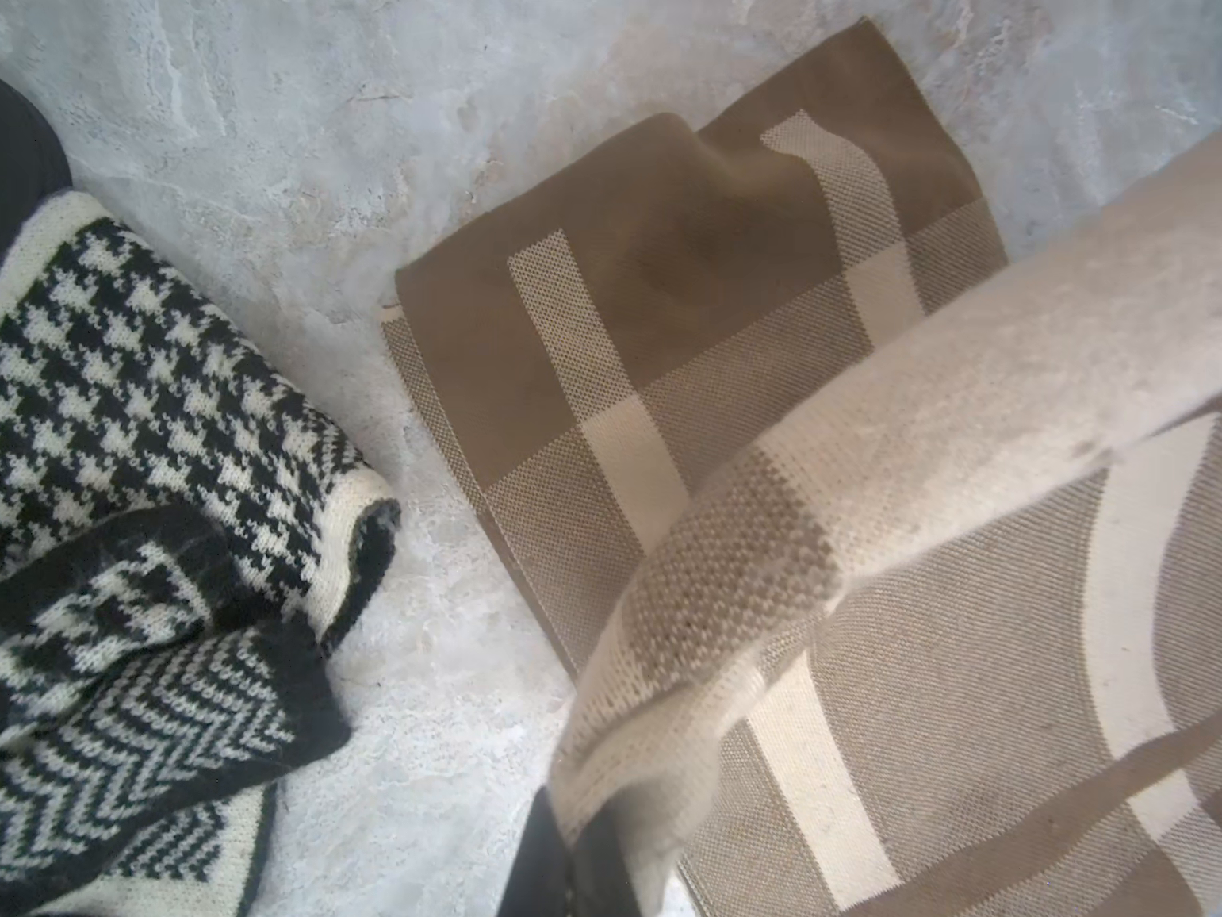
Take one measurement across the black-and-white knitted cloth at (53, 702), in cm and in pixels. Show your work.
True size ≈ 10.9 cm
Endpoints: (19, 570), (98, 876)
Apparent size = √((98 - 19)² + (876 - 570)²) = 316 px
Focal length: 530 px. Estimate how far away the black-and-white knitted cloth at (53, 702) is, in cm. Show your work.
Distance from the camera = focal length × true size / apparent size = 530 × 10.9 / 316 = 18.3 cm
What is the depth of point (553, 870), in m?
0.071
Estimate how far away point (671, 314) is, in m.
0.261
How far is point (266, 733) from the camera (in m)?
0.222
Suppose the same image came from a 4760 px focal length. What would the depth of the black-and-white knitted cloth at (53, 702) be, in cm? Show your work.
Distance from the camera = focal length × true size / apparent size = 4760 × 10.9 / 316 = 164.2 cm
